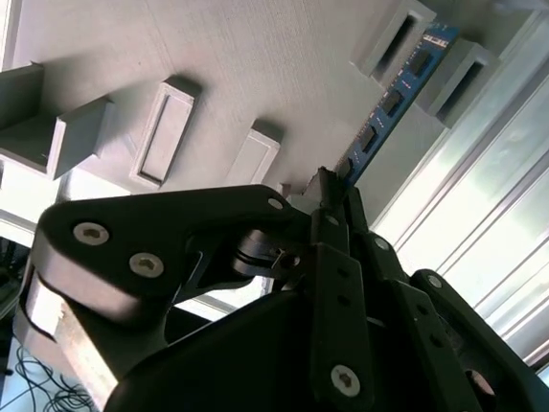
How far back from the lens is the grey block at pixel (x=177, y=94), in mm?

roughly 182 millimeters

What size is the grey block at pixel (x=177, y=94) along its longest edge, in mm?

roughly 59 millimeters

